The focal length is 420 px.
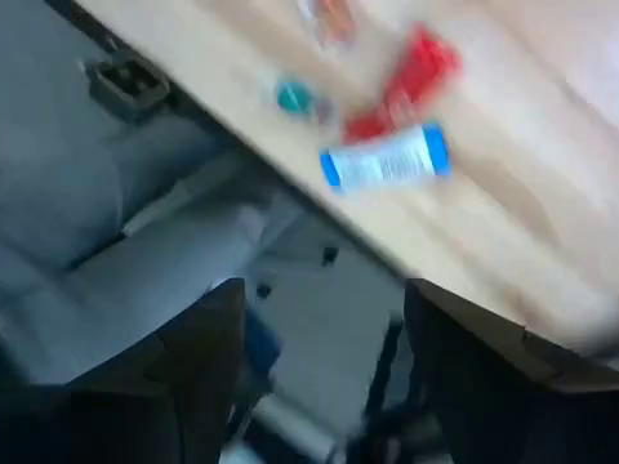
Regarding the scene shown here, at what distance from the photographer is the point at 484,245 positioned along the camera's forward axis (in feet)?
1.131

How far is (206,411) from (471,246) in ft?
1.040

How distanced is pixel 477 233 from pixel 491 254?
0.023 meters

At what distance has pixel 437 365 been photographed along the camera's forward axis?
0.090 m

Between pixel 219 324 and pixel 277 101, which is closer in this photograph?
pixel 219 324

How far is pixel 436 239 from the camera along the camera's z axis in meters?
0.357

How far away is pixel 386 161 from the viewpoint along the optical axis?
1.060 feet

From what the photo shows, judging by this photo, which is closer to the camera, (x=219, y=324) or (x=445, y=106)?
(x=219, y=324)

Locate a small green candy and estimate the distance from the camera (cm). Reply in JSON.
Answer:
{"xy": [292, 96], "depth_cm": 32.1}

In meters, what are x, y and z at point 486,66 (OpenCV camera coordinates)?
(0.112, -0.105, 0.268)

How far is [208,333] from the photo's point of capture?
0.073 metres

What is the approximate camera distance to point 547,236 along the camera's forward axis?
12.65 inches

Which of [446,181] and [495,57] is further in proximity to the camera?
[446,181]

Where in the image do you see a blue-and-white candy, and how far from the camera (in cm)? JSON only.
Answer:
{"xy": [386, 160], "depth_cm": 32.2}

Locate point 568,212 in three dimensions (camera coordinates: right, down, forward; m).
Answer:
(0.185, -0.014, 0.305)

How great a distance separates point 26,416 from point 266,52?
317 mm

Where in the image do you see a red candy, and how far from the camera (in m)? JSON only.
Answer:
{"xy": [404, 84], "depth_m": 0.288}

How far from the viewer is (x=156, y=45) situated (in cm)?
34.0

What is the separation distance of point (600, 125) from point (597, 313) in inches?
6.45

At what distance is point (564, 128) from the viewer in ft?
0.897
